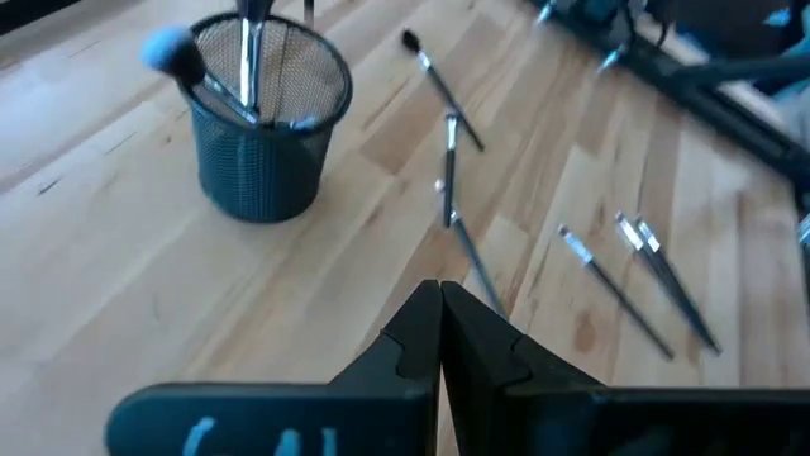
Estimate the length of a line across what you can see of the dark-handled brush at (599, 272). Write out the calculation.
True size ≈ 14.3 cm
Edges: (560, 226), (670, 358)
Size in pixels = √((670 − 560)² + (358 − 226)²) = 172 px
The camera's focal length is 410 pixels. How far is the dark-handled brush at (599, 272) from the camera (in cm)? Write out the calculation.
Distance = focal length × true size / size in pixels = 410 × 14.3 / 172 = 34.1 cm
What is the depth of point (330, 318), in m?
0.264
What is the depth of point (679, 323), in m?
0.366
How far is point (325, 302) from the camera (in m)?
0.268
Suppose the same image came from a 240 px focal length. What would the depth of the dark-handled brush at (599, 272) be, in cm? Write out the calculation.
Distance = focal length × true size / size in pixels = 240 × 14.3 / 172 = 20.0 cm
